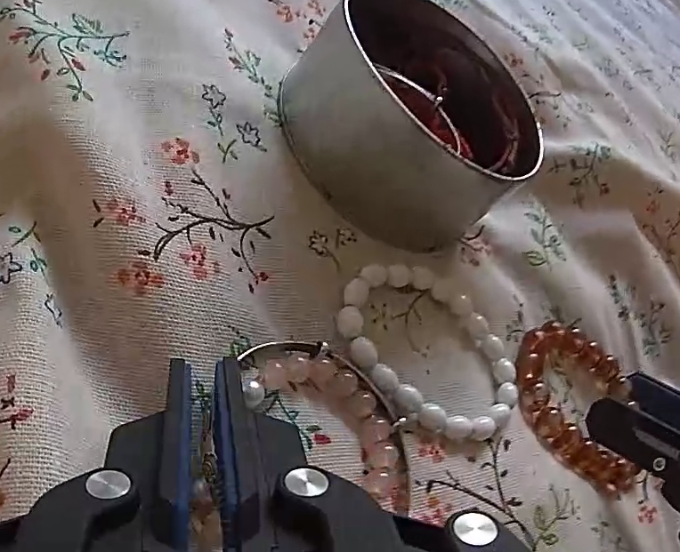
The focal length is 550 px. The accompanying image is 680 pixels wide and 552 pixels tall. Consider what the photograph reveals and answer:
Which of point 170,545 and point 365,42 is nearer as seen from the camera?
point 170,545

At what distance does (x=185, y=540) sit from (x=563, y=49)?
0.346 meters

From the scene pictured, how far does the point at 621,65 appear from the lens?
1.237 feet

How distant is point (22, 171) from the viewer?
130 millimetres

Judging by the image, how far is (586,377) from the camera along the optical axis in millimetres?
217

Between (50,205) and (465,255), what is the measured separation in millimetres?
157

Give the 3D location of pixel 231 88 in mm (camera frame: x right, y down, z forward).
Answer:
(-36, -66, 183)

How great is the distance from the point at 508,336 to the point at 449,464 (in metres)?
0.065

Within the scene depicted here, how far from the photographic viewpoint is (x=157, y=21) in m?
0.175

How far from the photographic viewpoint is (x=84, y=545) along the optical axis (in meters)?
0.061

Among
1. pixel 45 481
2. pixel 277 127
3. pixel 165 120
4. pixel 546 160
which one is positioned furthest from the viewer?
pixel 546 160

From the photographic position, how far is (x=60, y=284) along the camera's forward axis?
12.6 cm

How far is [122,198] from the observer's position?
0.434 feet

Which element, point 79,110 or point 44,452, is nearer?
point 44,452

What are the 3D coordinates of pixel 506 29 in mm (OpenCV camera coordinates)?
(105, -137, 288)

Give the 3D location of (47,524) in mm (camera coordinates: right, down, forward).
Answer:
(-37, 35, 62)

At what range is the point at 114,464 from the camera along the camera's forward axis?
0.083m

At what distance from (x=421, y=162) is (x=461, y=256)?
2.32 inches

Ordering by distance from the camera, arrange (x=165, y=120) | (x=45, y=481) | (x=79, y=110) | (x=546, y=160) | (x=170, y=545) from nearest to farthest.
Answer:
(x=170, y=545), (x=45, y=481), (x=79, y=110), (x=165, y=120), (x=546, y=160)

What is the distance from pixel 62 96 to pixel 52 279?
0.053 metres

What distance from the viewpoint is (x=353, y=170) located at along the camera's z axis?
0.184 meters

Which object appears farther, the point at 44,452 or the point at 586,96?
the point at 586,96

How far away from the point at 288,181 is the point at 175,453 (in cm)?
11.8
